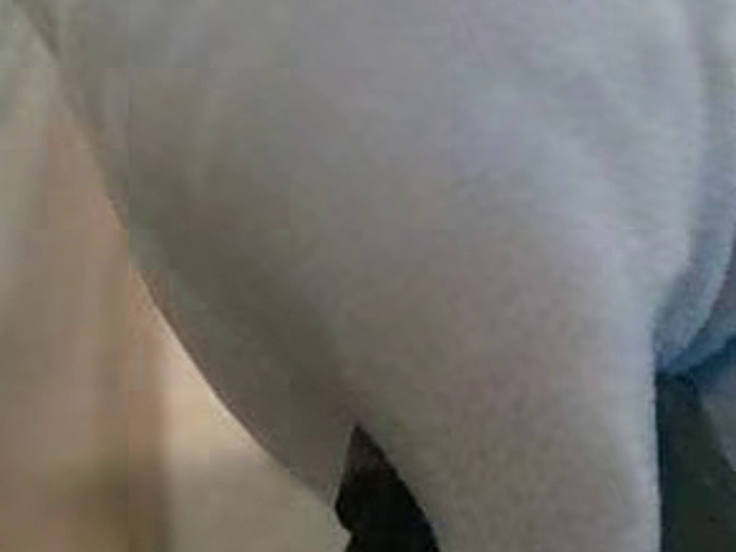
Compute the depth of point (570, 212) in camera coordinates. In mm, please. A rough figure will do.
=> 67 mm.
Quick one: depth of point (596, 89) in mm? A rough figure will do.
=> 75 mm.
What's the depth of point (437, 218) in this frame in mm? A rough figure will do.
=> 67 mm.
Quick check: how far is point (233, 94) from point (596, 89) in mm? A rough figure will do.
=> 29 mm.
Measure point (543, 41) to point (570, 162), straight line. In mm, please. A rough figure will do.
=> 12 mm.
